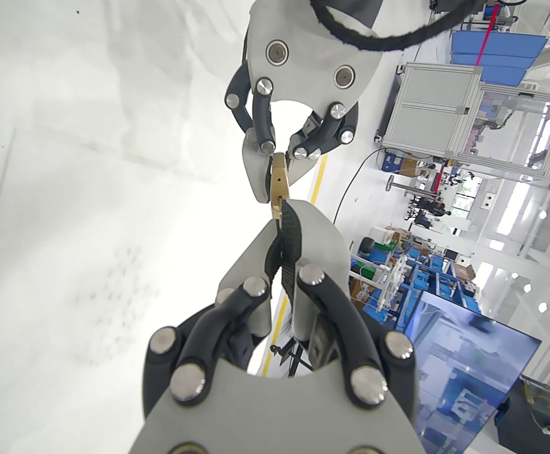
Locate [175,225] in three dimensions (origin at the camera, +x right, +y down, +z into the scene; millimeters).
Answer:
(-115, -3, 282)

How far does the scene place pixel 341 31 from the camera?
0.111 metres

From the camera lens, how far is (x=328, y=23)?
109 mm

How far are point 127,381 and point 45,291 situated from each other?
180mm

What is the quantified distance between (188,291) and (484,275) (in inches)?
295.73

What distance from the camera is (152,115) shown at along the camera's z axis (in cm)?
21.8

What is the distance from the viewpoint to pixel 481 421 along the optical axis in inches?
70.66

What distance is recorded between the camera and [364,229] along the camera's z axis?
13.412 feet

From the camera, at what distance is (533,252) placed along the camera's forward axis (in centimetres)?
524.5

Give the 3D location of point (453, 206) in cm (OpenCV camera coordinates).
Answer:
(461.4, -52.1, 615.4)

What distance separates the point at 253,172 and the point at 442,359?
98.55 inches

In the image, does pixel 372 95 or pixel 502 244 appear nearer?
pixel 372 95

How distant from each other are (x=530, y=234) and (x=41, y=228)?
7899 mm

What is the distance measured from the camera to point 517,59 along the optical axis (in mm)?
4825

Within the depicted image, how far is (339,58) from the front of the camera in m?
0.124

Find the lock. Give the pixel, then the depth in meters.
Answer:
(278, 183), 0.152 meters

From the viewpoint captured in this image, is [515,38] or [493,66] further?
[493,66]

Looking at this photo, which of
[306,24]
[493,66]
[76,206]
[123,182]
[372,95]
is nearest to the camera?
[306,24]
